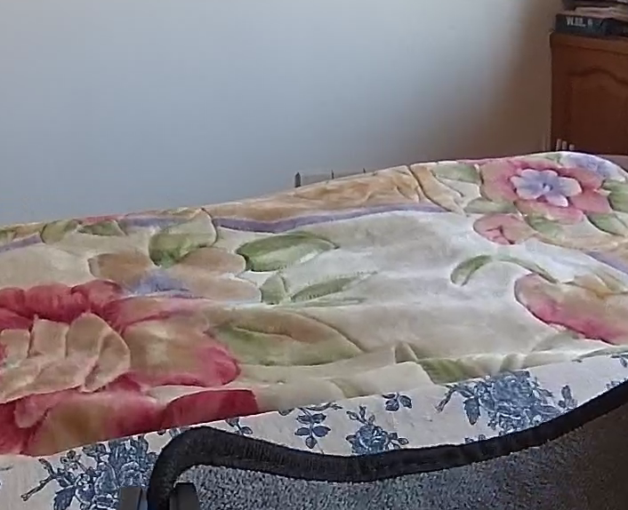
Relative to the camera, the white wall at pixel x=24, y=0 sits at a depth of 1.23 m.
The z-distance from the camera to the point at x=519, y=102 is 1.68 m.
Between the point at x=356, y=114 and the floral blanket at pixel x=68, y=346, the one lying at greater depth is the point at x=356, y=114.
